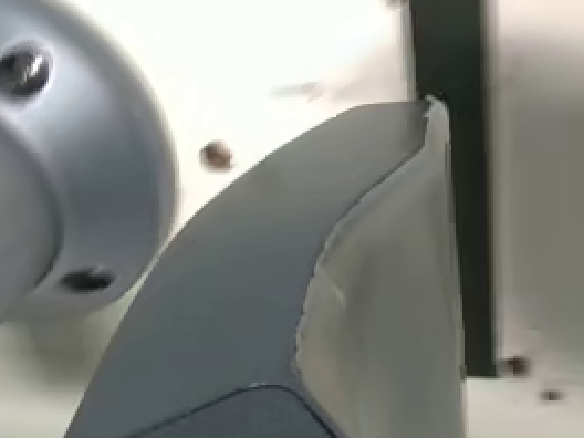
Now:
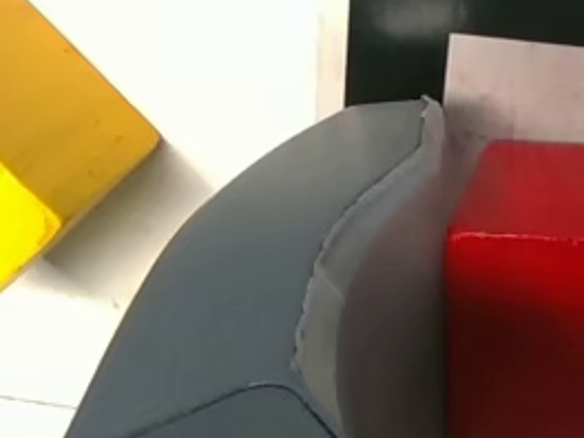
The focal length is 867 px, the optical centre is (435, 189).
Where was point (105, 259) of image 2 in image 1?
out of view
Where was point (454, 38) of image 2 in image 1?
out of view
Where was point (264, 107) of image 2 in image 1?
out of view
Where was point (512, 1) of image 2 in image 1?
out of view
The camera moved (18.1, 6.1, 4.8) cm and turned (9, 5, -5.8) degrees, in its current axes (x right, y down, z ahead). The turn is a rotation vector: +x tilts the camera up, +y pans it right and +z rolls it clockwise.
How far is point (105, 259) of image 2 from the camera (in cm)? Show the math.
Same point in image 1: out of view, so can't triangulate
Estimated depth ≈ 17.5 cm
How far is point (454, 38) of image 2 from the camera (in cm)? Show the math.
Same point in image 1: out of view, so can't triangulate
Estimated depth ≈ 15.2 cm
